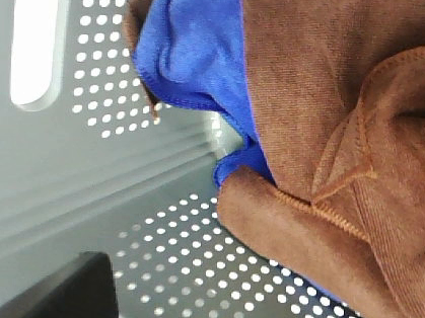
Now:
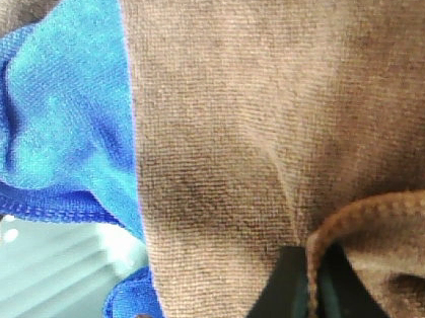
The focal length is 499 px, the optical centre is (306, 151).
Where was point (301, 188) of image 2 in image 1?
[341, 64]
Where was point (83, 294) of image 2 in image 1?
[198, 167]
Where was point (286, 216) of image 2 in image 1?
[332, 87]
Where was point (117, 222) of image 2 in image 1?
[224, 111]
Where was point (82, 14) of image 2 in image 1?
out of view
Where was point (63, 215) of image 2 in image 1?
[191, 104]
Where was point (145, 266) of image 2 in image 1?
[238, 149]
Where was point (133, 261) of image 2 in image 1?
[228, 150]
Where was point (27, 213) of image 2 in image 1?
[171, 101]
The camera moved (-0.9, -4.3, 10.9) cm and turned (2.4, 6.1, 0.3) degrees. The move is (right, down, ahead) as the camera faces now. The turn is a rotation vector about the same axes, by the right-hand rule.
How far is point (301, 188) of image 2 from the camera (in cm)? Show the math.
In image 1: (341, 64)
Lens distortion: small
Corrected for the turn = (341, 64) rotated by (-2.4, -6.1, -0.3) degrees = (287, 86)
Shift in y = 86 - 188 = -102 px
Pixels from centre = 86 - 151 = -65 px
Depth = (focal length * move down - pixels from centre * move ahead) / shift = (499 * (-4.3) - (-65) * 10.9) / (-102) = (-2145.7 - (-708.5)) / (-102) = -1437.2 / (-102) = 14.1 cm
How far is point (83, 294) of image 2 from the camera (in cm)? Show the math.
In image 1: (198, 167)
Lens distortion: small
Corrected for the turn = (198, 167) rotated by (-2.4, -6.1, -0.3) degrees = (141, 189)
Shift in y = 189 - 294 = -105 px
Pixels from centre = 189 - 151 = 38 px
Depth = (focal length * move down - pixels from centre * move ahead) / shift = (499 * (-4.3) - 38 * 10.9) / (-105) = (-2145.7 - 414.2) / (-105) = -2559.9 / (-105) = 24.4 cm
